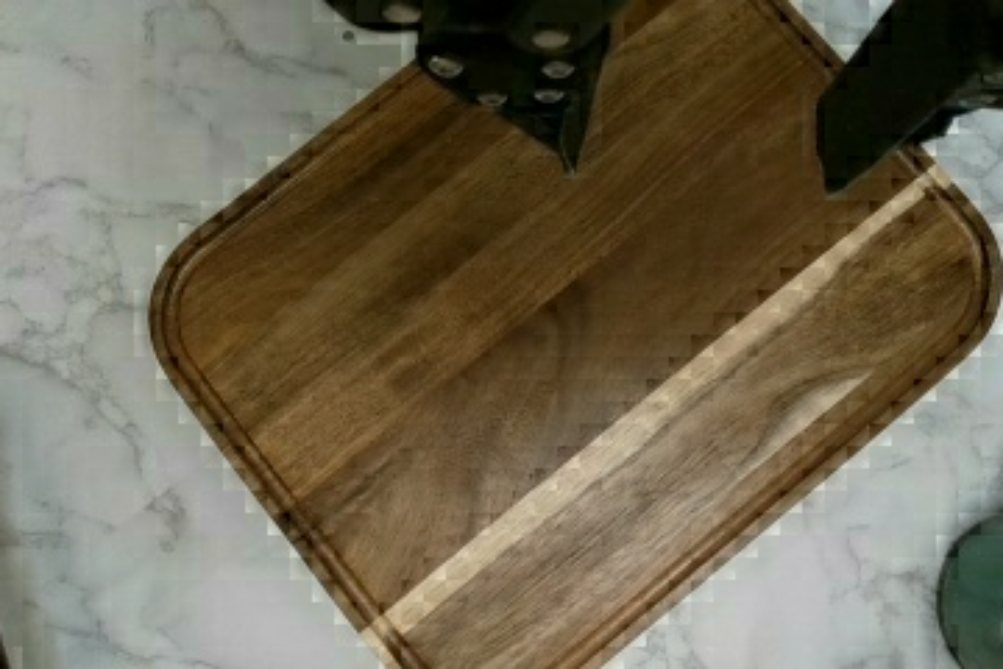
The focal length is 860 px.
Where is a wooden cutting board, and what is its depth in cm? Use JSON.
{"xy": [525, 369], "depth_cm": 46.1}
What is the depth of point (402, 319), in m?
0.47
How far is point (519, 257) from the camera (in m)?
0.47
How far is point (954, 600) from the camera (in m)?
0.44
